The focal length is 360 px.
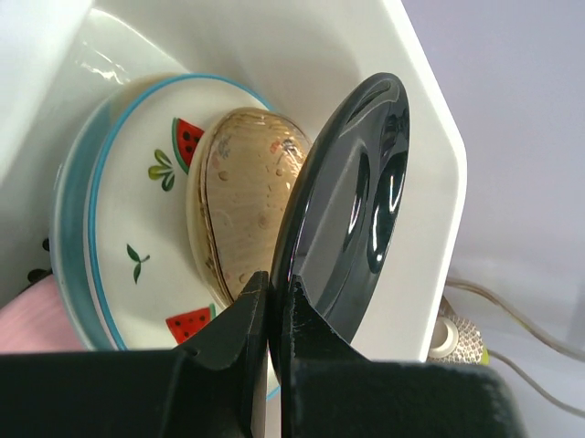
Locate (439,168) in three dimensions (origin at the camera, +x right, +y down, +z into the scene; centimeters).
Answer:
(10.6, -4.0, 26.7)

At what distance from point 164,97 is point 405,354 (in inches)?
9.01

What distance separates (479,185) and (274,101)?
0.812 feet

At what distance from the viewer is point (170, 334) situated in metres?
0.18

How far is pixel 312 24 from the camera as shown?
17.6cm

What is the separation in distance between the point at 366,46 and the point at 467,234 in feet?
1.21

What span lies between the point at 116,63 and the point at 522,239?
460mm

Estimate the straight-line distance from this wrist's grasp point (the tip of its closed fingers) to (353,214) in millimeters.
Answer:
65

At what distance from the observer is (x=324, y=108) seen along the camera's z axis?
23.9cm

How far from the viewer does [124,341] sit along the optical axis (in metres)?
0.15

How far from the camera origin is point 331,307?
0.19 m

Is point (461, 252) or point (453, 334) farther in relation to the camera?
point (453, 334)

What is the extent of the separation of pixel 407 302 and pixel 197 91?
204 mm

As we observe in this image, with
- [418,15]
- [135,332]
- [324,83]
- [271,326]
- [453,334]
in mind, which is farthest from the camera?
[453,334]

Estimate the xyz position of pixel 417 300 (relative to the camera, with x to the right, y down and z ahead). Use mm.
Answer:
(88, 58, 263)

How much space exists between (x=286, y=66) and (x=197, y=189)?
0.09 metres

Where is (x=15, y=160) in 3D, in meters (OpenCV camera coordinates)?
(-0.142, -0.031, 0.177)

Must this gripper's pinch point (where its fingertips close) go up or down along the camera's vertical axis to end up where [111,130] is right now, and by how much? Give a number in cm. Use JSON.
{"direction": "up", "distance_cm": 6.4}

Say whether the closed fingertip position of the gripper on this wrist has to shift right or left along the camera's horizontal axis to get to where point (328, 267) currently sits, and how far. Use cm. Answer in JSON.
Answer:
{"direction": "right", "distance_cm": 2.4}

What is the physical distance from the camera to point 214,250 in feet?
0.62

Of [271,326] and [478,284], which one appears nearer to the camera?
[271,326]

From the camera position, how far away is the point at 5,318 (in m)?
0.14

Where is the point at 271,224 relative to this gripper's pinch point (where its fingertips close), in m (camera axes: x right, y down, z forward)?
(-0.011, -0.023, 0.104)

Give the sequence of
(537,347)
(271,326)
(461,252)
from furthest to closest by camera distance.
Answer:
(537,347), (461,252), (271,326)

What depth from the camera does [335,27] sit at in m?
0.17

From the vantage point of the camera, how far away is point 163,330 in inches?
6.90

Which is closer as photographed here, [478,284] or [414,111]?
[414,111]
